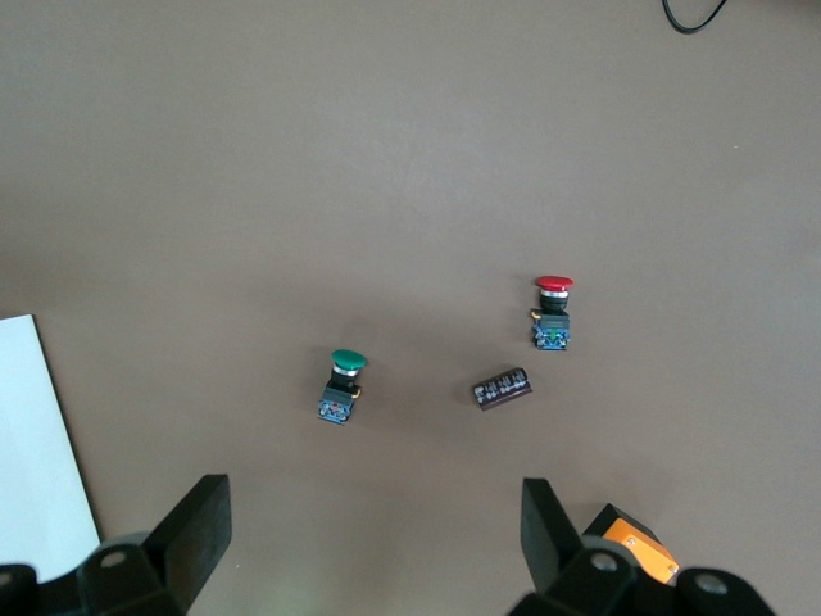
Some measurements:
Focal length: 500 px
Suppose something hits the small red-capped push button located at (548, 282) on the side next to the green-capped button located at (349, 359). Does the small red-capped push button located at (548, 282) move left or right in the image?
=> right
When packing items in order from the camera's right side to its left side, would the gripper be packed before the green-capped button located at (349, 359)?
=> yes
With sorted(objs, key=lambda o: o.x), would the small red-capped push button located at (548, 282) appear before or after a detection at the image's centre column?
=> after
